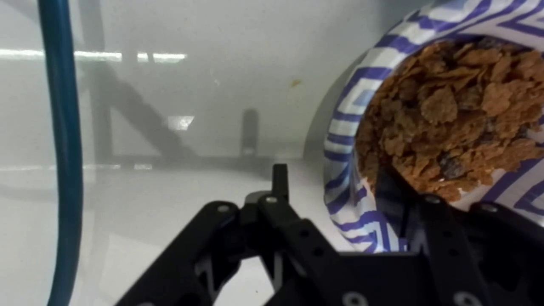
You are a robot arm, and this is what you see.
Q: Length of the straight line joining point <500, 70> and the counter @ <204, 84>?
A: 14.6 centimeters
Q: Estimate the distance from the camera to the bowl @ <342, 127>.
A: 13.7 centimeters
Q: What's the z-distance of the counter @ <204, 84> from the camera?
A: 15.7 centimeters
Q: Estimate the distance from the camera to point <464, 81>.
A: 15.3 centimeters
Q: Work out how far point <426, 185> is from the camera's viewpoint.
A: 17.4 centimeters
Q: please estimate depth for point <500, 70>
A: 15.3 centimeters
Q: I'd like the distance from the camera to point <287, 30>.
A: 15.2 centimeters
